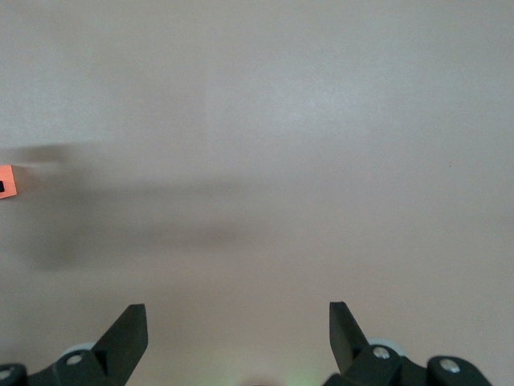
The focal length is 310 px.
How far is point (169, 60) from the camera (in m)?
0.57
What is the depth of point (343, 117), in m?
0.58
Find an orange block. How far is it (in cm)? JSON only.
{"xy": [6, 178], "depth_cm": 59.7}
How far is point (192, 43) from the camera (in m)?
0.56
